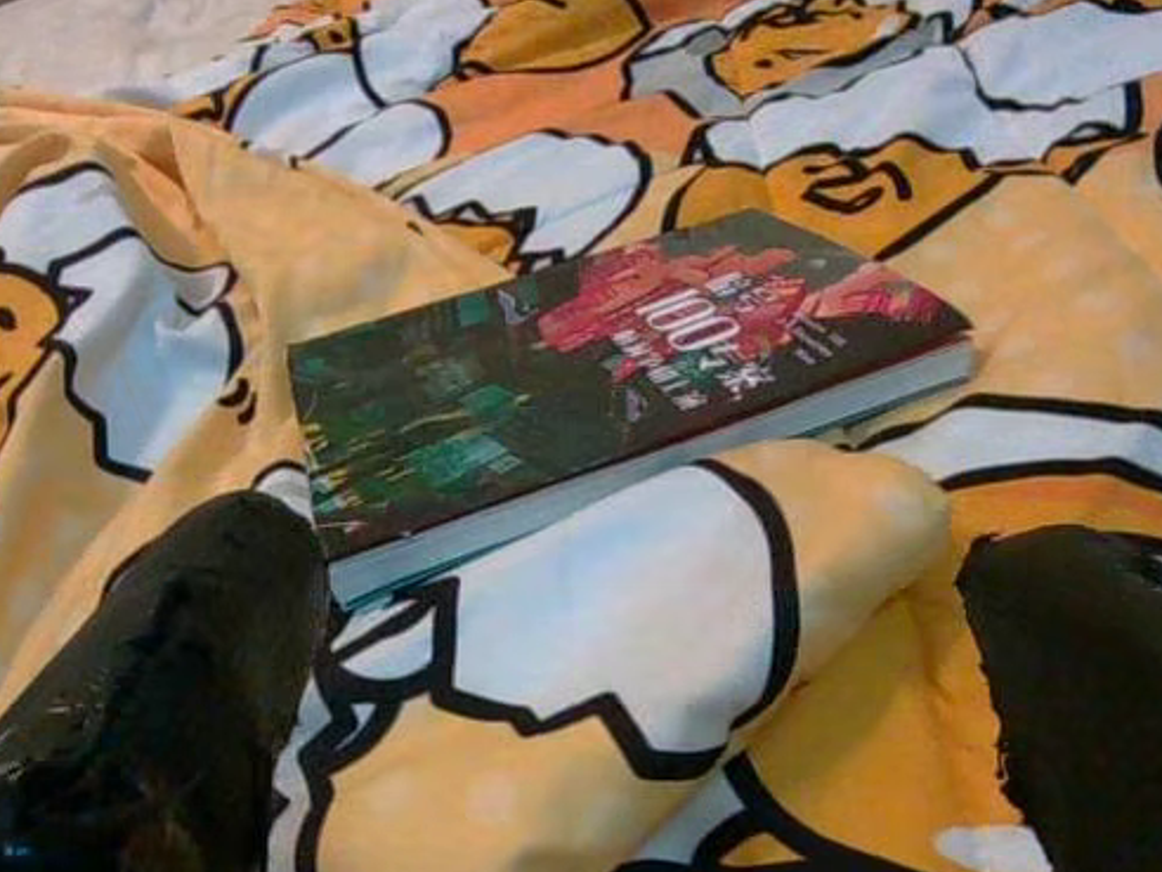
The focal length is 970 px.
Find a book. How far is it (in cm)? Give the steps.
Position in the image: (608, 372)
Endpoints: (313, 478), (905, 281)
Size in pixels = √((905 − 313)² + (478 − 281)²) = 624 px
Actual size ≈ 19.6 cm
Distance from the camera = focal length × actual size / size in pixels = 970 × 19.6 / 624 = 30.5 cm
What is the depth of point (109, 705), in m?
0.064
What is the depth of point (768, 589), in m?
0.210
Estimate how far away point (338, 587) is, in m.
0.255
